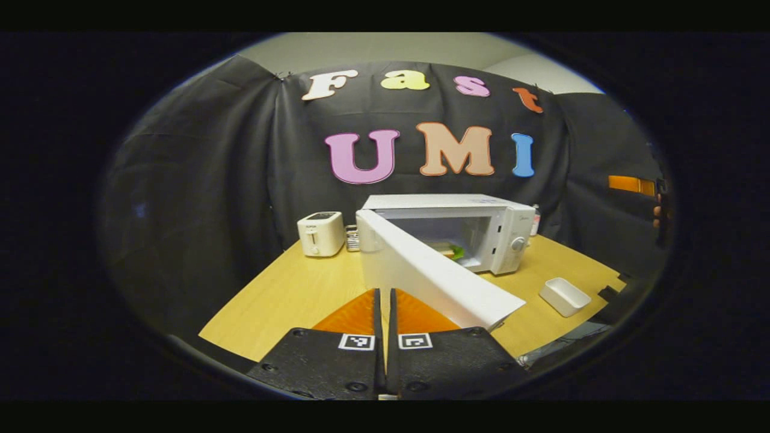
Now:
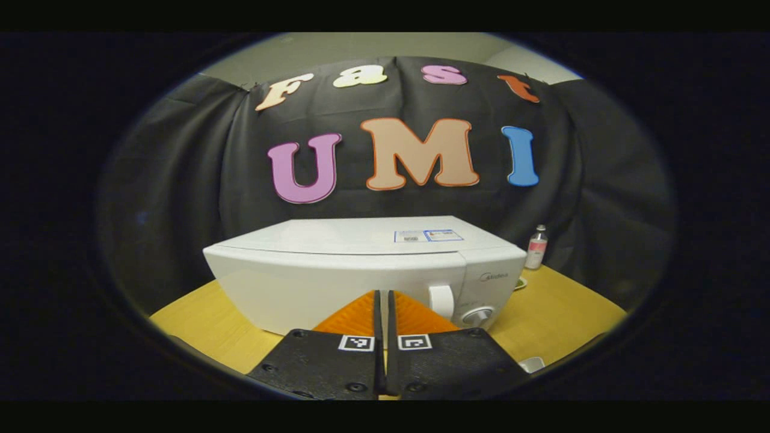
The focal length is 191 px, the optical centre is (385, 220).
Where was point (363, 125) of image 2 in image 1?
[418, 126]
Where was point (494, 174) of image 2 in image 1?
[503, 167]
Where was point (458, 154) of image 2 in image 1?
[481, 153]
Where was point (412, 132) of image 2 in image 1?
[452, 135]
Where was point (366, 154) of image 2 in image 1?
[418, 148]
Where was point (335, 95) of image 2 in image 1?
[386, 95]
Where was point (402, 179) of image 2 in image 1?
[444, 168]
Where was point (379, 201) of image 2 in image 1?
[425, 183]
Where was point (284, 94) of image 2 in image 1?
[331, 87]
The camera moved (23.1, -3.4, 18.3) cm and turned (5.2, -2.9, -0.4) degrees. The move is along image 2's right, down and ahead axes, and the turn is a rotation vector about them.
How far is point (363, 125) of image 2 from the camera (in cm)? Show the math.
Match in image 1: (418, 126)
Lens distortion: too large to triangulate
Depth ≈ 53.7 cm
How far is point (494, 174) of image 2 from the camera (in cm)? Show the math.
Match in image 1: (503, 167)
Lens distortion: too large to triangulate
Depth ≈ 54.8 cm
